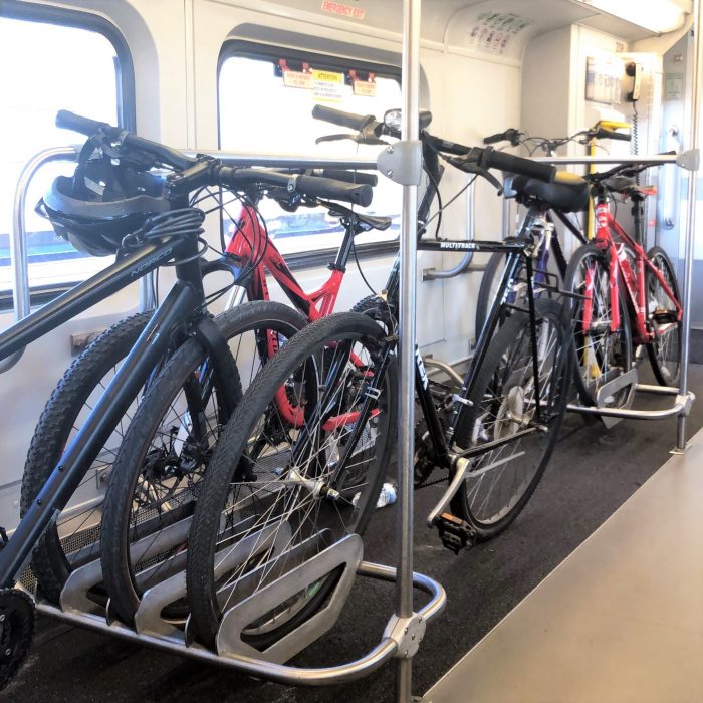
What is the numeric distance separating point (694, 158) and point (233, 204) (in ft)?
6.08

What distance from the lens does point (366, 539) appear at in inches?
110

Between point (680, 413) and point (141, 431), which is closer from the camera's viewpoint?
point (141, 431)

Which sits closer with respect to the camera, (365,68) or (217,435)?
(217,435)

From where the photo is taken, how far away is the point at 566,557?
2.64 m

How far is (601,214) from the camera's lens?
3.90m

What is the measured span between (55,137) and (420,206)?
1303mm

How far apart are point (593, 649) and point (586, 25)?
3928 millimetres

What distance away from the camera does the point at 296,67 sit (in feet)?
11.4

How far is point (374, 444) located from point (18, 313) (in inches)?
42.4

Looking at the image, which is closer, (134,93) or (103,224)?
(103,224)

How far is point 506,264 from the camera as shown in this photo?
8.58ft

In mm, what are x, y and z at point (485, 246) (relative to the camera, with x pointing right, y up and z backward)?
(430, 336, -2441)

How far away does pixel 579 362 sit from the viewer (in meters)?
3.83

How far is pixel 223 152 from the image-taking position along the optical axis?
2.31 m

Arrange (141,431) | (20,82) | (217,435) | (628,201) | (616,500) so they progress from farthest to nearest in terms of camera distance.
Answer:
(628,201)
(616,500)
(20,82)
(217,435)
(141,431)

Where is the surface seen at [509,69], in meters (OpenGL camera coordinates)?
(0.97, 1.73, -4.68)

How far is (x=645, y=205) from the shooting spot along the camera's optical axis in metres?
5.70

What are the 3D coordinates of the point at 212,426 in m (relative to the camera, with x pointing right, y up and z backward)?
(-0.38, -0.21, -2.09)

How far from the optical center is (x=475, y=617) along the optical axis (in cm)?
232

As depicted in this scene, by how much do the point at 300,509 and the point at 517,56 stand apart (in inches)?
143

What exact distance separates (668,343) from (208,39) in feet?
11.1

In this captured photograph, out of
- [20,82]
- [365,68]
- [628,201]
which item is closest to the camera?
[20,82]
